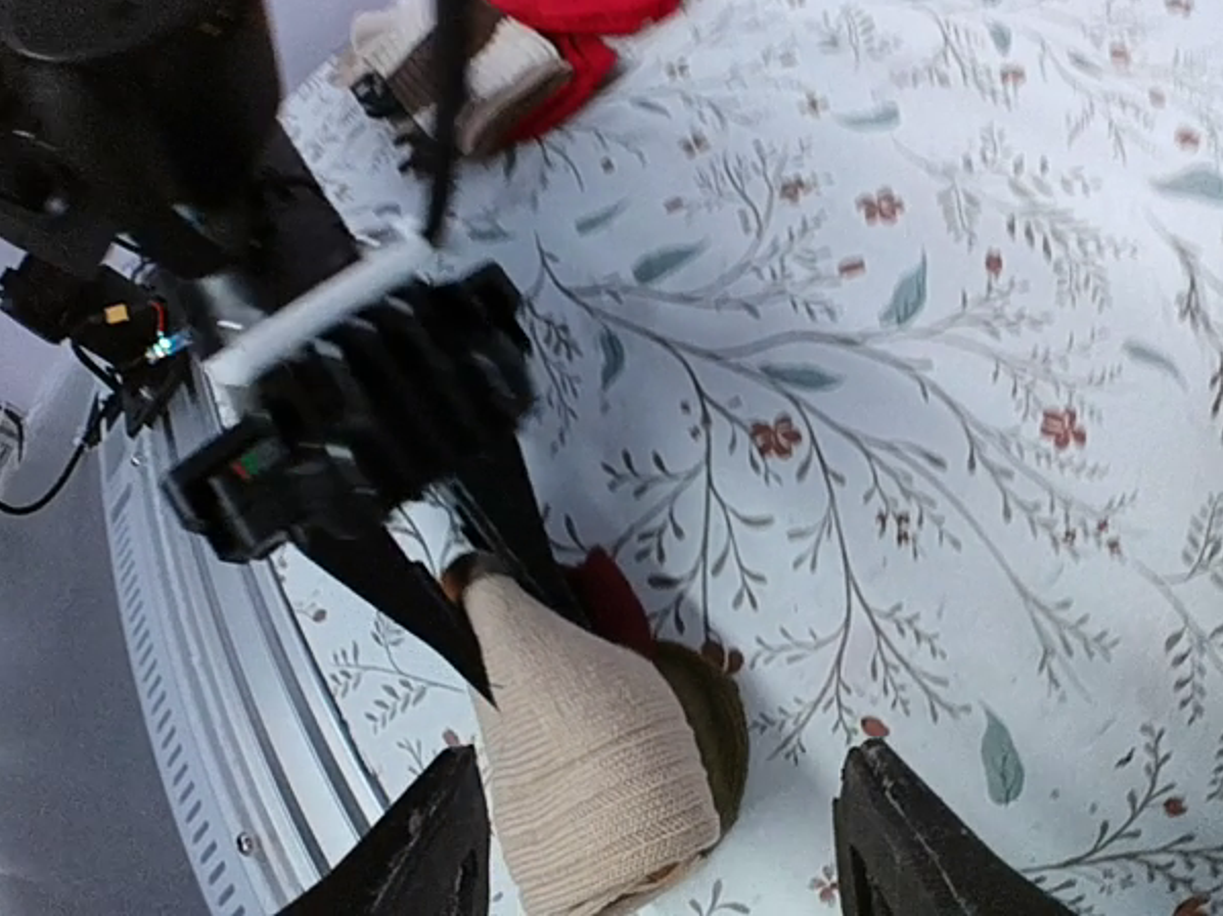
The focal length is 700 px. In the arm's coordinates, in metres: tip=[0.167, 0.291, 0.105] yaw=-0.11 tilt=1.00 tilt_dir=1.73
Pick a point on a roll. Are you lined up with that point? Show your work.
Roll: at (590, 751)
Spot straight below the gripper: (795, 769)
Error right in the picture ≈ -0.036 m
Error up in the picture ≈ 0.005 m
Picture right, in the arm's axes = (cos(yaw), sin(yaw)) = (cos(-0.11), sin(-0.11)) = (0.994, -0.110)
Picture up, in the arm's axes = (-sin(yaw), cos(yaw)) = (0.110, 0.994)
Move = error right × picture right + error up × picture up = -0.036 × (0.994, -0.110) + 0.005 × (0.110, 0.994) = (-0.035, 0.009) m
Target = tip + move = (0.167, 0.291) + (-0.035, 0.009) = (0.132, 0.300) m
Distance to move = √((-0.035)² + 0.009²) = 0.036 m
Lined up (within 0.02 m)? 0.036 ≥ 0.02, so no
